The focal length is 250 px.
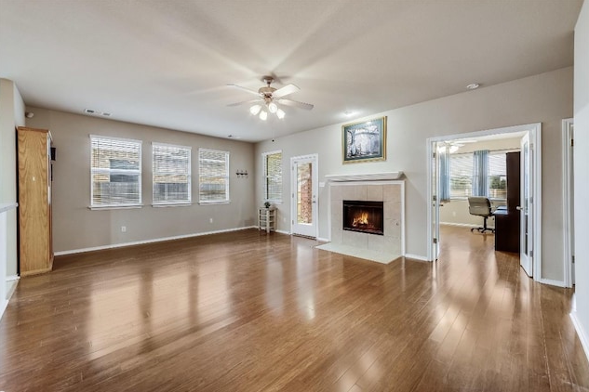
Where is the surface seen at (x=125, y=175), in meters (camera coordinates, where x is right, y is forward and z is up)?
(-3.77, 5.66, 0.47)

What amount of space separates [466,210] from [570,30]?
6779 mm

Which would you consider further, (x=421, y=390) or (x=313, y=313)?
(x=313, y=313)

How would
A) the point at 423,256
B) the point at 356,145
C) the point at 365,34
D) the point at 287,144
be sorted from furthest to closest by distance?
the point at 287,144, the point at 356,145, the point at 423,256, the point at 365,34

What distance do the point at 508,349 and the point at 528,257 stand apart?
2.36 m

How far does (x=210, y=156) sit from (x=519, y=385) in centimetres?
711

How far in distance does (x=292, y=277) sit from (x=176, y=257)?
2.41 meters

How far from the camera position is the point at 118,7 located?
6.86 ft

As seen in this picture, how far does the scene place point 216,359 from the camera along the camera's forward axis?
1.90 meters

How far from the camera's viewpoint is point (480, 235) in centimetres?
673

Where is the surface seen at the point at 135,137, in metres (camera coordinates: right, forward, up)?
(-3.61, 5.77, 1.32)

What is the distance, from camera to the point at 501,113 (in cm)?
370

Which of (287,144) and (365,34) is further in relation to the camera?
(287,144)

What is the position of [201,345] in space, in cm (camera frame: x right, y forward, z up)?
(-76, 207, -122)

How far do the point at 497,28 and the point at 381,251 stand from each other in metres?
3.73

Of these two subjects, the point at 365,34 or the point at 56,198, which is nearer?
the point at 365,34

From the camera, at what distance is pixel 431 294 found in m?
3.03

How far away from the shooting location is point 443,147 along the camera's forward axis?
796cm

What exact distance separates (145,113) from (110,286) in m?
3.32

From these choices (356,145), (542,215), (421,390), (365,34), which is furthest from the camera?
(356,145)

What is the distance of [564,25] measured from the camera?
7.75ft

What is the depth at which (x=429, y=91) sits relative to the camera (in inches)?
156

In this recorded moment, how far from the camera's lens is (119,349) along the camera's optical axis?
2009mm
